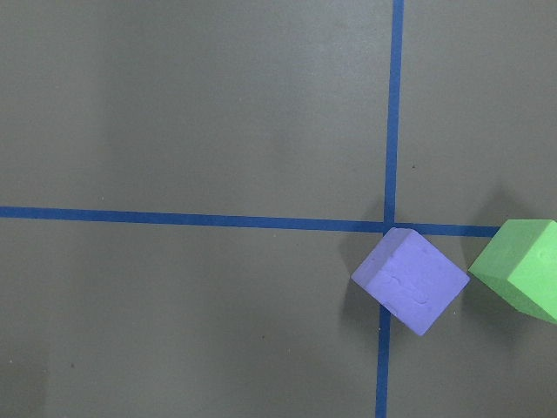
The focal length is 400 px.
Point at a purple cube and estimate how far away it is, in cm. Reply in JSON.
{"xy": [405, 273], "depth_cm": 30.9}
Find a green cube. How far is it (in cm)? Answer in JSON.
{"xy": [517, 263], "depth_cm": 31.1}
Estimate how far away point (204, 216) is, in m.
0.366
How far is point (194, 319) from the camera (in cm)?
36.4
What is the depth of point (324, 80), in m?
0.369
